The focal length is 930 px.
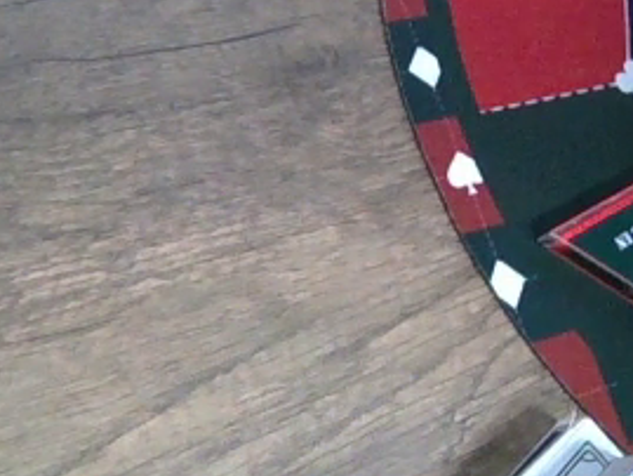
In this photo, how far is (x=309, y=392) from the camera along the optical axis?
0.298m

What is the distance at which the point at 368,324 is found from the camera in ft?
1.014

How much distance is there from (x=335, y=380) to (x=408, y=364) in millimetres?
26

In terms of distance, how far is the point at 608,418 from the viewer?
12.58 inches

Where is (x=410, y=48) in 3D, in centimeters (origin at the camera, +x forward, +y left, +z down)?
(34.2, -3.5, -7.1)

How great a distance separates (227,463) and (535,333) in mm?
114

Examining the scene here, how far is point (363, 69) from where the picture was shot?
0.336 metres

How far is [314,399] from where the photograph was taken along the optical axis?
0.298m

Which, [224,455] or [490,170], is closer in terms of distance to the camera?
[224,455]

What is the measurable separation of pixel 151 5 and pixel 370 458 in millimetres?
171

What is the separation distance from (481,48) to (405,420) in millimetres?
142

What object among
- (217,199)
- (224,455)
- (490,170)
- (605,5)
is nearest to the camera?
(224,455)

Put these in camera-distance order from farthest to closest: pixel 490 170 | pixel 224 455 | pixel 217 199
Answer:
pixel 490 170 → pixel 217 199 → pixel 224 455

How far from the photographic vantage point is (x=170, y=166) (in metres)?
0.307

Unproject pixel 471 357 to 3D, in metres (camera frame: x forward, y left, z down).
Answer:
(0.315, -0.052, 0.039)

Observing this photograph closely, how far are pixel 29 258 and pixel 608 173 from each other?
21.0cm

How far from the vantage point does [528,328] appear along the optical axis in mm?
321

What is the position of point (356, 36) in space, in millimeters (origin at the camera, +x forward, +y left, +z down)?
(339, -15, -75)

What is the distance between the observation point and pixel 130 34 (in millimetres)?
316

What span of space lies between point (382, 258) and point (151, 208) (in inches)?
3.13

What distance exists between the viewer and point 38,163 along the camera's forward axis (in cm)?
29.5

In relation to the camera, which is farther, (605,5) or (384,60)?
(605,5)

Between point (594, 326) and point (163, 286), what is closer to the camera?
point (163, 286)
